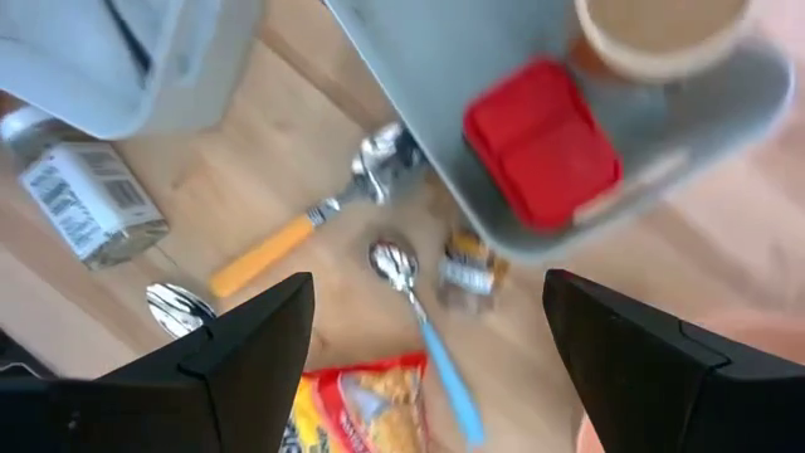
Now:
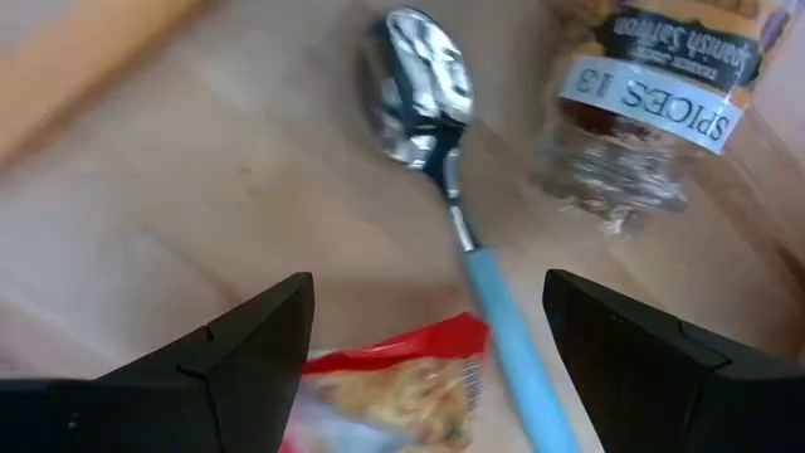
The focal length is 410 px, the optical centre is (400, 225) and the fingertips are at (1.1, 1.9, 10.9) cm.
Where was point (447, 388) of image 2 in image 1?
[406, 381]
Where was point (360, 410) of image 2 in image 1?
[370, 388]
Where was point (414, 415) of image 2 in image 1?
[392, 392]
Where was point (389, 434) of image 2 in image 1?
[381, 400]
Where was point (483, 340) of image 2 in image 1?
[425, 362]
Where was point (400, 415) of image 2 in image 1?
[386, 391]
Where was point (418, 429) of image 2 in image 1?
[393, 398]
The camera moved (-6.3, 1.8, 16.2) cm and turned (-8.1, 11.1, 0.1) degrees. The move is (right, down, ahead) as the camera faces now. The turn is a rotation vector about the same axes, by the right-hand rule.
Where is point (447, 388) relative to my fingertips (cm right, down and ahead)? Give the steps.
Same point in image 1: (406, 381)
Lens distortion: small
Without the rotation = (406, 381) rotated by (8.1, -11.1, -0.1) degrees = (327, 319)
Disparity in x = 327 - 447 = -120 px
Pixels from centre = 327 - 400 = -73 px
Depth = (focal length * move right - pixels from centre * move ahead) / disparity = (410 * (-6.3) - (-73) * 16.2) / (-120) = (-2583 - (-1182.6)) / (-120) = -1400.4 / (-120) = 11.7 cm
Right of the camera = (x - centre x) * depth / focal length = (447 - 400) * 11.7 / 410 = 1.3 cm
Down from the camera = (y - centre y) * depth / focal length = (388 - 225) * 11.7 / 410 = 4.7 cm
From the fingertips = (right, down, depth) - fingertips = (1.3, 4.7, 11.7) - (1.1, 1.9, 10.9) = (0.2, 2.8, 0.8) cm
Would the fingertips close on that exact spot? no
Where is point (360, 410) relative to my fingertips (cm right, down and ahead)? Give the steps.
Same point in image 1: (370, 388)
Lens distortion: small
Without the rotation = (370, 388) rotated by (8.1, -11.1, -0.1) degrees = (291, 328)
Disparity in y = 328 - 410 = -82 px
Pixels from centre = 328 - 225 = 103 px
Depth = (focal length * move down - pixels from centre * move ahead) / disparity = (410 * 1.8 - 103 * 16.2) / (-82) = (738 - 1668.6) / (-82) = -930.6 / (-82) = 11.3 cm
Right of the camera = (x - centre x) * depth / focal length = (360 - 400) * 11.3 / 410 = -1.1 cm
Down from the camera = (y - centre y) * depth / focal length = (410 - 225) * 11.3 / 410 = 5.1 cm
From the fingertips = (right, down, depth) - fingertips = (-1.1, 5.1, 11.3) - (1.1, 1.9, 10.9) = (-2.2, 3.2, 0.4) cm
Would the fingertips close on that exact spot? no
